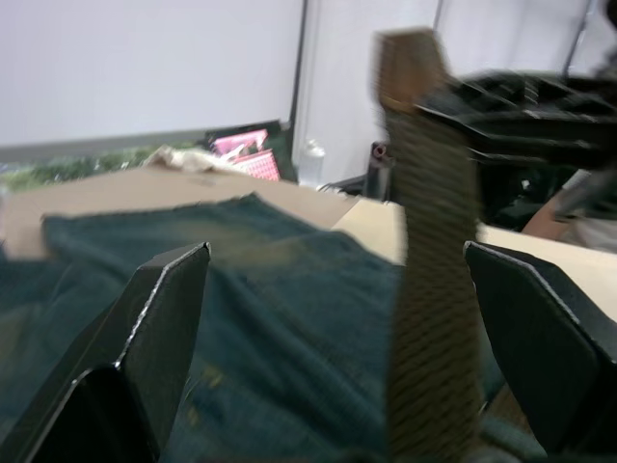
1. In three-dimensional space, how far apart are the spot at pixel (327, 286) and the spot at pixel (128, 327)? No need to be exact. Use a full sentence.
The distance of the spot at pixel (327, 286) from the spot at pixel (128, 327) is about 293 mm.
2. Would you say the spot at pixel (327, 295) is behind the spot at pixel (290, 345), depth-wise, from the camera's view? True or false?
true
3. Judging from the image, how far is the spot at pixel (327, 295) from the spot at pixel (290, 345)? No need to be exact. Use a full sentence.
Measured point to point, the spot at pixel (327, 295) and the spot at pixel (290, 345) are 86 mm apart.
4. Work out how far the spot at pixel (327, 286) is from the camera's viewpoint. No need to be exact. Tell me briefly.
The depth of the spot at pixel (327, 286) is 349 mm.
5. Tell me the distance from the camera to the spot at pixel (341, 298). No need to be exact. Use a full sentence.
The scene depth at the spot at pixel (341, 298) is 337 mm.
